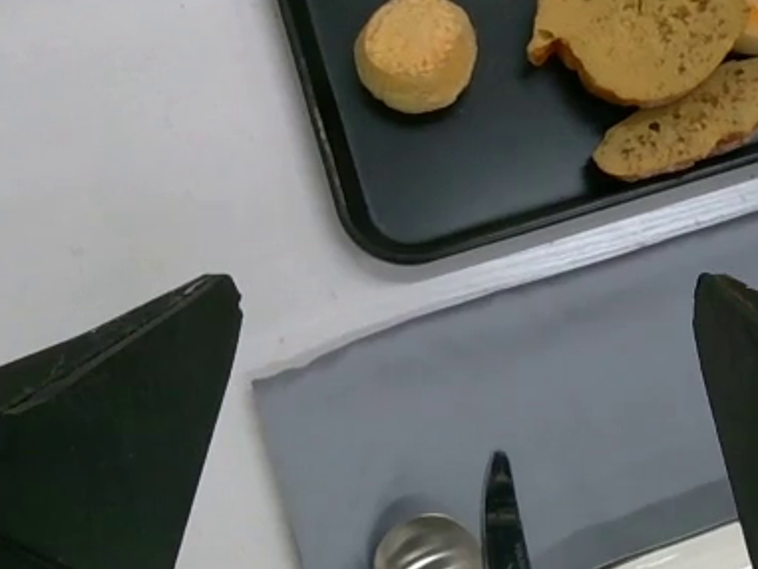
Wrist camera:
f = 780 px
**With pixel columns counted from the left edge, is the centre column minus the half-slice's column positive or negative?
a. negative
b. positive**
a. negative

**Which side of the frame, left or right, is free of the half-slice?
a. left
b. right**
a. left

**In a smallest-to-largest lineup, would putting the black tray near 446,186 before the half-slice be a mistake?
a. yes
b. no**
a. yes

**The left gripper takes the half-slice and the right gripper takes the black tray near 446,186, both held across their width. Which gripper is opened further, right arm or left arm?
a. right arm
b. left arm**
a. right arm

